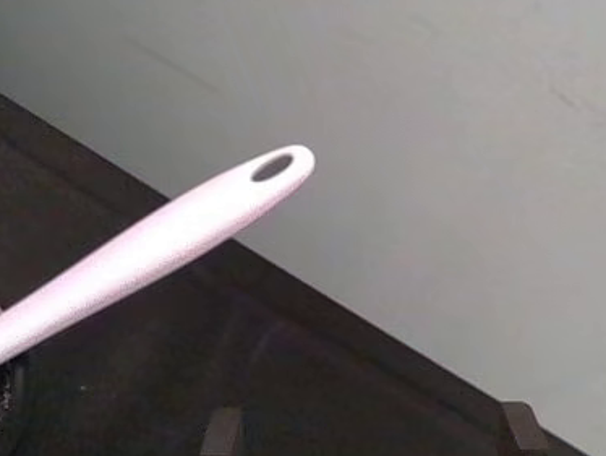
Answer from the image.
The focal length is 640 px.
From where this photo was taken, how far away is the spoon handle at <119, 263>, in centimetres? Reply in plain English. The picture puts the spoon handle at <119, 263> at a depth of 15.1 cm.
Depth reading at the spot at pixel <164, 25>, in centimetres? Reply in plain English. Along the camera's viewing axis, the spot at pixel <164, 25> is 68.2 cm out.
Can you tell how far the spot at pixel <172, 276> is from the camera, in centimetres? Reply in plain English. The depth at the spot at pixel <172, 276> is 35.7 cm.
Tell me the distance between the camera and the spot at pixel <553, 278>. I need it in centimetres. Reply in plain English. In this image, the depth of the spot at pixel <553, 278> is roughly 69.0 cm.
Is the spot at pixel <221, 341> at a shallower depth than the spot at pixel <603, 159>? Yes.
